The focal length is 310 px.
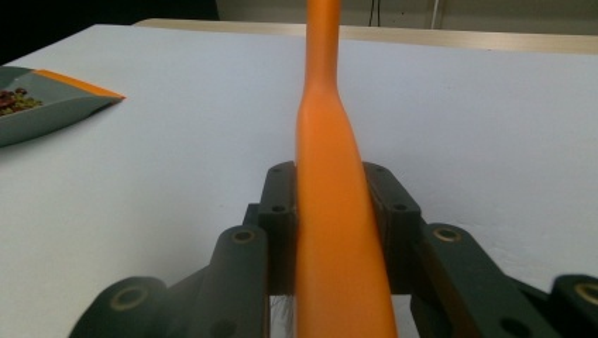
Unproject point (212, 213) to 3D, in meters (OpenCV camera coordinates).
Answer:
(-0.051, 0.027, 0.181)

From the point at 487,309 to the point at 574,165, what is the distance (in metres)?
0.182

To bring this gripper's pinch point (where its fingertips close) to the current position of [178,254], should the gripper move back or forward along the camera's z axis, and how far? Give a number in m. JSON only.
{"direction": "forward", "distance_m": 0.050}

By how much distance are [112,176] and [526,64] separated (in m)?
0.349

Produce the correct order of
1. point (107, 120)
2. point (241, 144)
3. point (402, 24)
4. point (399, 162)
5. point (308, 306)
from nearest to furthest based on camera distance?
point (308, 306) < point (399, 162) < point (241, 144) < point (107, 120) < point (402, 24)

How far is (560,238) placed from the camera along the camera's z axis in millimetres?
144

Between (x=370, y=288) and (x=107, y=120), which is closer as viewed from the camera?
(x=370, y=288)

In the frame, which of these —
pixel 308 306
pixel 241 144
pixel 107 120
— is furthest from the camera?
pixel 107 120

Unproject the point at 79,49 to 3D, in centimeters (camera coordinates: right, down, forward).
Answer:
(-31.4, -17.0, 43.7)

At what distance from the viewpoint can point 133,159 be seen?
0.229 meters

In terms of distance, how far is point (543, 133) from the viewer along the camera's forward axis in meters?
0.199

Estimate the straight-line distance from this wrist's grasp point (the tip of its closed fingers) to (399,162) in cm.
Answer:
9.9

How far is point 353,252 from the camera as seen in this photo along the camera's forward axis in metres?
0.076

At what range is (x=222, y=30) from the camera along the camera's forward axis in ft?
1.585

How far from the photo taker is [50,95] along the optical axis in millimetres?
314

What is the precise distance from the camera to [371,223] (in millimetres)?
83

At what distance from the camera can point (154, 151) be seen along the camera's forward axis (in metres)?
0.233

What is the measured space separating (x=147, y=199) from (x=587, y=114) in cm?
29.8

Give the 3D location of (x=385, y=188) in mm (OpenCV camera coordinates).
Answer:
(25, 6, 89)

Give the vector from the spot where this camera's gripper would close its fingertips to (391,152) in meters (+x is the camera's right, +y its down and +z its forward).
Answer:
(0.052, -0.017, 0.089)

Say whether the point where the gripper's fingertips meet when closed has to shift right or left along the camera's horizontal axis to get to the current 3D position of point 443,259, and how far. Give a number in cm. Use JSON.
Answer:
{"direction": "right", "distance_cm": 2.0}

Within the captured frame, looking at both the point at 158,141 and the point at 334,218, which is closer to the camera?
the point at 334,218

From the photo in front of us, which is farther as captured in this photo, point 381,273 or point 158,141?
point 158,141

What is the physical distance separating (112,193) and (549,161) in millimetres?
275

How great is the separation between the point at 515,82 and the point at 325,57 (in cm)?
18.0

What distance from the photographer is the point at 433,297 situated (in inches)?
2.55

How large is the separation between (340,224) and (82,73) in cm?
41.6
